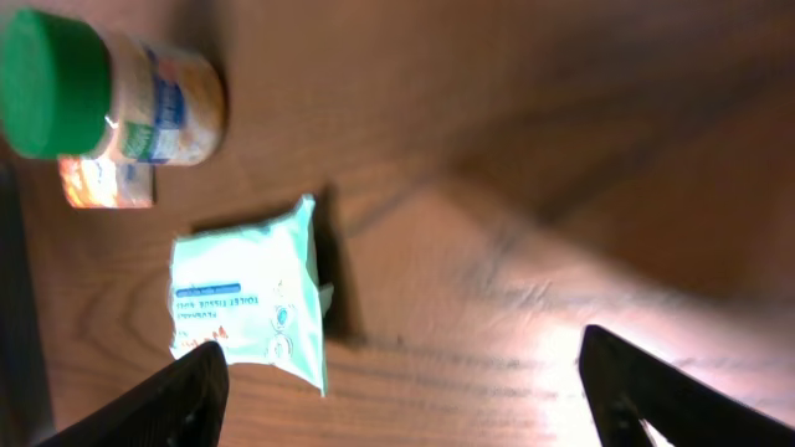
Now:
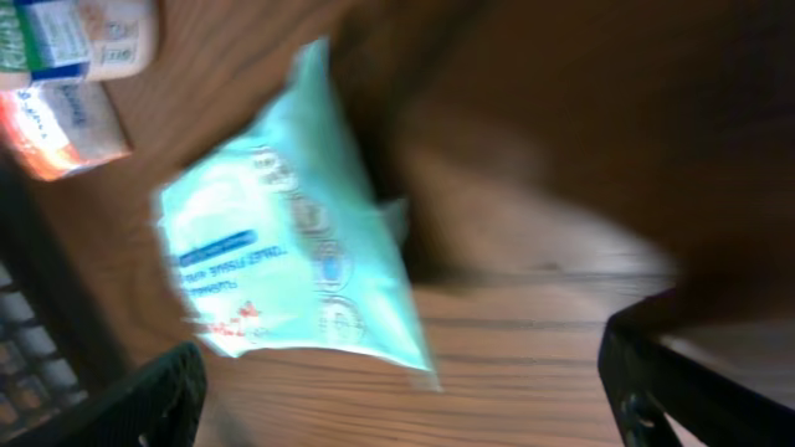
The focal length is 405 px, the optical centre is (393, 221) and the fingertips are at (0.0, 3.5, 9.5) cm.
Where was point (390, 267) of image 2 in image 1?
[315, 323]
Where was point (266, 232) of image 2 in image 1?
[249, 288]
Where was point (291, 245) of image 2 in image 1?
[263, 299]
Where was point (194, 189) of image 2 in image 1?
[208, 249]
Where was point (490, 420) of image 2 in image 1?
[350, 434]
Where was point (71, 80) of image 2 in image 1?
[153, 164]
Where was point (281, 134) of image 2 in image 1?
[278, 238]
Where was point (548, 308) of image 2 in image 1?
[398, 365]
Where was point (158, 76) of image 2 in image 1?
[202, 170]
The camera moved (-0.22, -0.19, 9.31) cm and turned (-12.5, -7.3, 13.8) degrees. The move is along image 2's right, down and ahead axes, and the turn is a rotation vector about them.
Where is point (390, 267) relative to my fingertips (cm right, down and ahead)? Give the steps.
Match in image 1: (315, 323)
Lens distortion: small
With the camera's turn undone = (315, 323) rotated by (12.5, 7.3, -13.8) degrees = (384, 241)
Disparity in y = 241 - 267 = -26 px
Pixels from centre = 241 - 221 = 20 px
Depth = (focal length × move down - pixels from centre × move ahead) / disparity = (405 × (-0.19) - 20 × 9.31) / (-26) = (-76.95 - 186.2) / (-26) = -263.15 / (-26) = 10.1 cm
Right of the camera = (x - centre x) × depth / focal length = (390 - 393) × 10.1 / 405 = -0.1 cm
Down from the camera = (y - centre y) × depth / focal length = (267 - 221) × 10.1 / 405 = 1.1 cm
Offset = (right, down, depth) - fingertips = (-0.1, 1.1, 10.1) - (0.0, 3.5, 9.5) = (-0.1, -2.4, 0.6) cm
Would closing now pinch that exact spot? no
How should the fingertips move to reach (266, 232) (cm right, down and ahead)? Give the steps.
Match in image 1: (249, 288)
Lens distortion: small
With the camera's turn undone = (249, 288) rotated by (12.5, 7.3, -13.8) degrees = (315, 224)
Disparity in x = 315 - 266 = 49 px
Pixels from centre = 315 - 393 = -78 px
Depth = (focal length × move right - pixels from centre × move ahead) / disparity = (405 × (-0.22) - (-78) × 9.31) / 49 = (-89.1 - (-726.18)) / 49 = 637.08 / 49 = 13.0 cm
Right of the camera = (x - centre x) × depth / focal length = (266 - 393) × 13.0 / 405 = -4.1 cm
Down from the camera = (y - centre y) × depth / focal length = (232 - 221) × 13.0 / 405 = 0.4 cm
Offset = (right, down, depth) - fingertips = (-4.1, 0.4, 13.0) - (0.0, 3.5, 9.5) = (-4.1, -3.1, 3.5) cm
Would closing now pinch that exact spot? no
